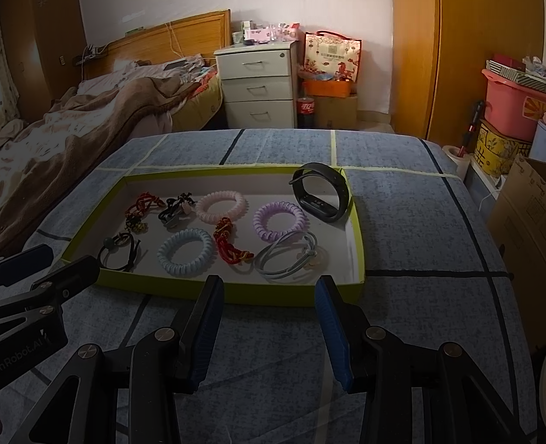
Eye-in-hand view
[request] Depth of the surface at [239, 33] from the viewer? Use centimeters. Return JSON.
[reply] {"estimate_cm": 139.8}
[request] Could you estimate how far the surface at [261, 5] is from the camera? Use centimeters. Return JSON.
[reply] {"estimate_cm": 130.6}
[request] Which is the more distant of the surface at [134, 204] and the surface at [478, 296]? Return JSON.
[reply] {"estimate": "surface at [134, 204]"}
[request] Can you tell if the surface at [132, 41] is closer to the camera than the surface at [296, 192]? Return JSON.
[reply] {"estimate": false}
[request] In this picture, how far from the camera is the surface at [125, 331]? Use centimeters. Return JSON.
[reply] {"estimate_cm": 18.2}
